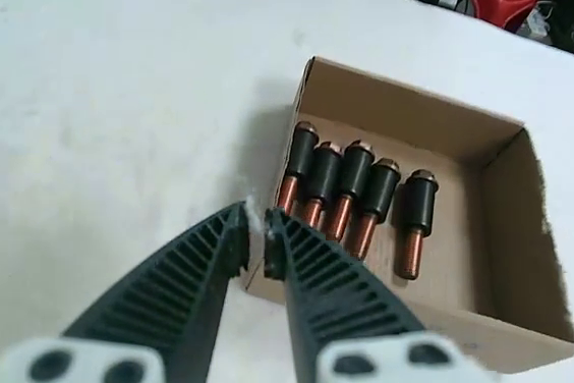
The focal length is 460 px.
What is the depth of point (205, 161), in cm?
28.2
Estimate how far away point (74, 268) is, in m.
0.227
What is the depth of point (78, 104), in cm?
28.7
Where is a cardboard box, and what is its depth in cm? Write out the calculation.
Location: (489, 290)
Edge pixels: (387, 80), (531, 366)
Size in the image = sqrt((531 - 387)^2 + (366 - 80)^2) = 320 px
Physical size: about 17.7 cm
Distance = focal length * physical size / size in the image = 460 * 17.7 / 320 = 25.4 cm
